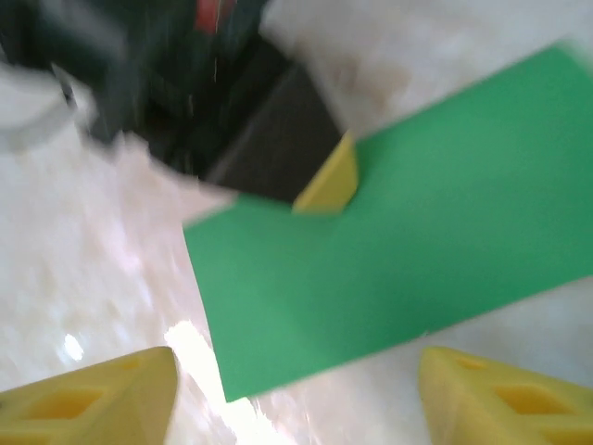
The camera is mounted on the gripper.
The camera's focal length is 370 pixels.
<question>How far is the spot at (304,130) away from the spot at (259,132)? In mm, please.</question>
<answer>17 mm.</answer>
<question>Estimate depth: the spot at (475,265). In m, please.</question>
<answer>0.15 m.</answer>
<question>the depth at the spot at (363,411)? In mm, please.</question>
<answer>151 mm.</answer>
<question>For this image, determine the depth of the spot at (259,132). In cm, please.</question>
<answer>12 cm.</answer>
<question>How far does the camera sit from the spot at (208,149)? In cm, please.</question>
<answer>13 cm.</answer>
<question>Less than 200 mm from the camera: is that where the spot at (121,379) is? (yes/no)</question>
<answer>Yes.</answer>
